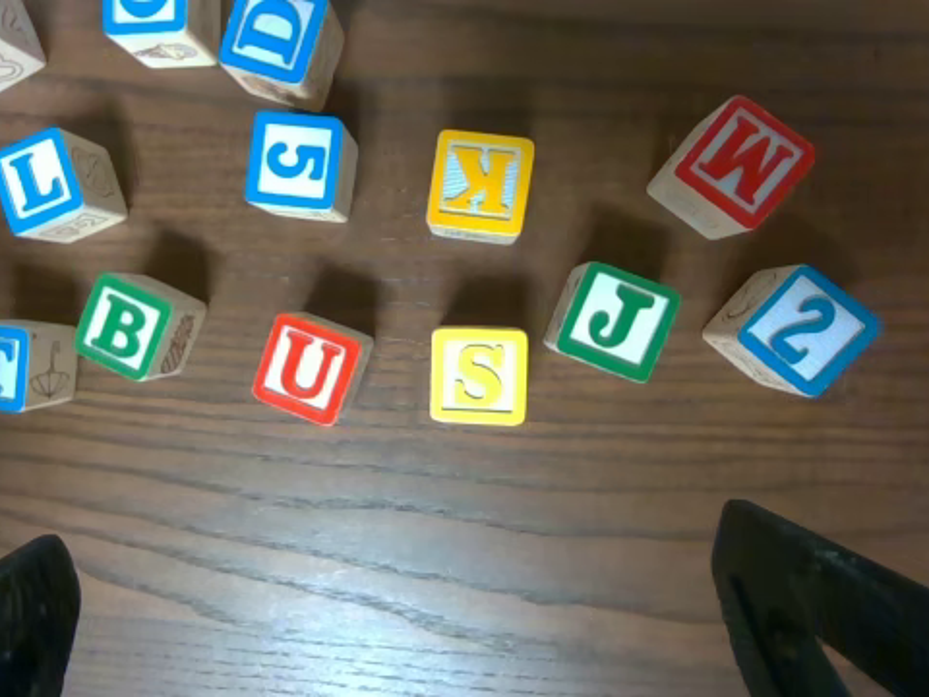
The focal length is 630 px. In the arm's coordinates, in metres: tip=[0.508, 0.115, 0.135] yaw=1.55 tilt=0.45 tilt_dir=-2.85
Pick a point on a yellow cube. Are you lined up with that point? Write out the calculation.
Yellow cube: pixel (479, 388)
Where the gripper would land: (431, 440)
Gap right in the image ~ 0.017 m
Gap up in the image ~ 0.021 m
Image right, in the arm's axes = (cos(yaw), sin(yaw)) = (cos(1.55), sin(1.55)) = (0.021, 1.000)
Image up, in the arm's axes = (-sin(yaw), cos(yaw)) = (-1.000, 0.021)
Move = gap right * image right + gap up * image up = 0.017 * (0.021, 1.000) + 0.021 * (-1.000, 0.021) = (-0.021, 0.017) m
Goal = tip + move = (0.508, 0.115) + (-0.021, 0.017) = (0.487, 0.132) m
Length of the move = sqrt((-0.021)**2 + 0.017**2) = 0.027 m
Lined up (within 0.02 m)? 0.027 >= 0.02, so no
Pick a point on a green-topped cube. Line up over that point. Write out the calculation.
Green-topped cube: pixel (616, 310)
Where the gripper would land: (431, 440)
Gap right in the image ~ 0.058 m
Gap up in the image ~ 0.046 m
Image right, in the arm's axes = (cos(yaw), sin(yaw)) = (cos(1.55), sin(1.55)) = (0.021, 1.000)
Image up, in the arm's axes = (-sin(yaw), cos(yaw)) = (-1.000, 0.021)
Move = gap right * image right + gap up * image up = 0.058 * (0.021, 1.000) + 0.046 * (-1.000, 0.021) = (-0.045, 0.059) m
Goal = tip + move = (0.508, 0.115) + (-0.045, 0.059) = (0.463, 0.174) m
Length of the move = sqrt((-0.045)**2 + 0.059**2) = 0.074 m
Lined up already (within 0.02 m)? 0.074 >= 0.02, so no
